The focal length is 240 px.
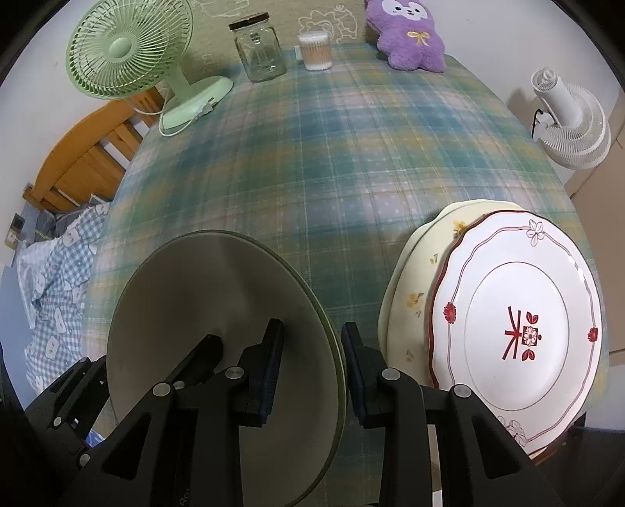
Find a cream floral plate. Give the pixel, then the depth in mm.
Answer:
(413, 296), 132 mm

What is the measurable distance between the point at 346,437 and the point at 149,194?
0.371m

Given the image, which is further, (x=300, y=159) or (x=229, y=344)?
(x=300, y=159)

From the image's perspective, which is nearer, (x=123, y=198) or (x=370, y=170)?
(x=370, y=170)

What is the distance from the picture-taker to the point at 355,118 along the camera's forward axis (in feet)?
0.841

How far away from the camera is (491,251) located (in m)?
0.132

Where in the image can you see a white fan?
(570, 117)

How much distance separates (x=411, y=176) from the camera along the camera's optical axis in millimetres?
211

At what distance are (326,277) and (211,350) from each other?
104 mm

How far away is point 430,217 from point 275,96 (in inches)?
11.79

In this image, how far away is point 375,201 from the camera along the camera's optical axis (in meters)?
0.208

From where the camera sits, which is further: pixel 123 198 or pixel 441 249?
pixel 123 198

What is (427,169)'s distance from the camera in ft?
0.694

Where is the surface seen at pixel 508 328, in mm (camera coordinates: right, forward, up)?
(141, 124, -44)

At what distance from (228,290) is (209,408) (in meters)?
0.067

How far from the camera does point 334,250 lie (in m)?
0.197

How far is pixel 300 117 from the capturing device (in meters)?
0.274

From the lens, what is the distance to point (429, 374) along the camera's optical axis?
0.371 feet

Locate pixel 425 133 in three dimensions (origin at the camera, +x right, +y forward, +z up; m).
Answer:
(0.138, 0.232, 0.160)
